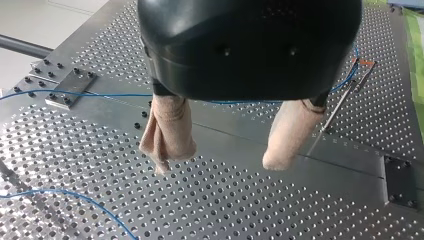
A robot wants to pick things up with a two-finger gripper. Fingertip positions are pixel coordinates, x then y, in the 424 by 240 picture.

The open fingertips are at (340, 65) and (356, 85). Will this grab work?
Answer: Yes

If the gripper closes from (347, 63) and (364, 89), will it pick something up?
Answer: Yes

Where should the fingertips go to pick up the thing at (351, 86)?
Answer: [[345, 63], [367, 90]]

